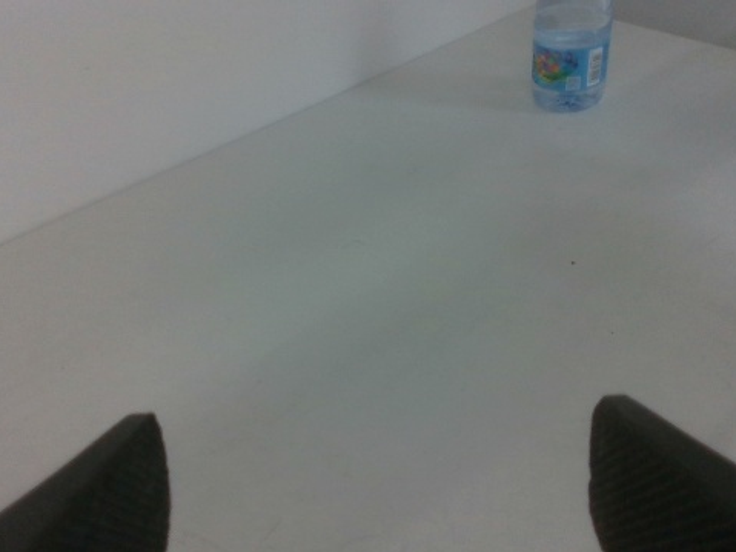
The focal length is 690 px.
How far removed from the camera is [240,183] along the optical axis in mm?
630

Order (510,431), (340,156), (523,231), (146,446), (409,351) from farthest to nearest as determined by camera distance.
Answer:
(340,156)
(523,231)
(409,351)
(510,431)
(146,446)

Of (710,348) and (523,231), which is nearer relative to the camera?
(710,348)

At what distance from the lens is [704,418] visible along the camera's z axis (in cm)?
36.6

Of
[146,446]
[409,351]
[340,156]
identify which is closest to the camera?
[146,446]

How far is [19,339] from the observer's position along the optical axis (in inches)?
19.76

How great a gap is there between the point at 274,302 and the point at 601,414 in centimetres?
39.4

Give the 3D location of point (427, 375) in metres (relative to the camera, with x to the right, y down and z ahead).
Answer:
(0.036, 0.060, 0.417)

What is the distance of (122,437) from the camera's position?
102 mm

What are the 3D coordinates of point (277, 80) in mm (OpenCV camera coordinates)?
(-87, -188, 673)

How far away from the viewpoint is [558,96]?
630mm

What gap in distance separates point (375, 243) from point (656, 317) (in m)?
0.206

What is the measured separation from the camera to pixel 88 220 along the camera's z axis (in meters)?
0.616

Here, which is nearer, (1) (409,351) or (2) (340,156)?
(1) (409,351)

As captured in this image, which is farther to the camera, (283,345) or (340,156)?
(340,156)

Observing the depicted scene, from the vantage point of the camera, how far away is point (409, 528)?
0.342m

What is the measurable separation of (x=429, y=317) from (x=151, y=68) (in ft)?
1.085

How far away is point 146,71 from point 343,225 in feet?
0.710

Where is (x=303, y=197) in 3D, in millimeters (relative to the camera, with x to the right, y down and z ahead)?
(-55, -67, 596)

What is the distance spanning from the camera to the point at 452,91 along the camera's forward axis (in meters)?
0.713

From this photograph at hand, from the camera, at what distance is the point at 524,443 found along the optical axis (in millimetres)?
370

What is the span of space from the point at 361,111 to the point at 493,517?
18.51 inches

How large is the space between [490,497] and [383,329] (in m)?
0.140
